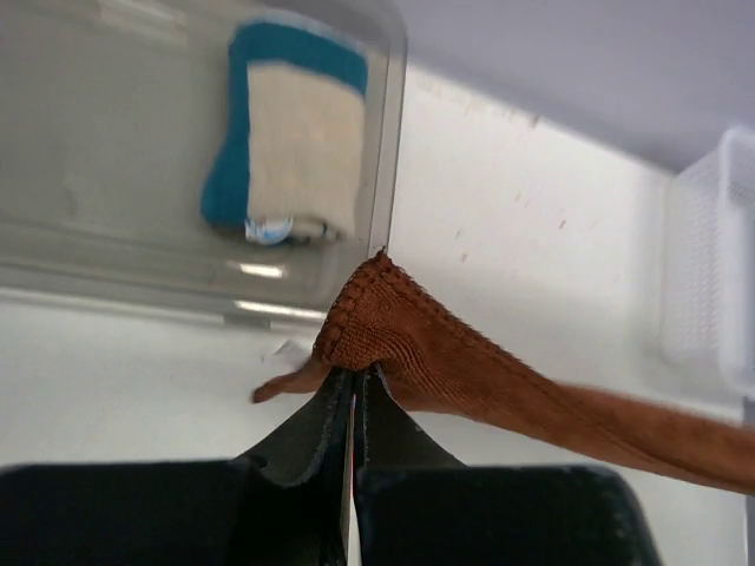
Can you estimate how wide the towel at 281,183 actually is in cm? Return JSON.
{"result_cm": 11.5}

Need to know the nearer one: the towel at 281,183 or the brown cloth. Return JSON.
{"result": "brown cloth"}

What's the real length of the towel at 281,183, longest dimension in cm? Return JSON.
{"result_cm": 18.9}

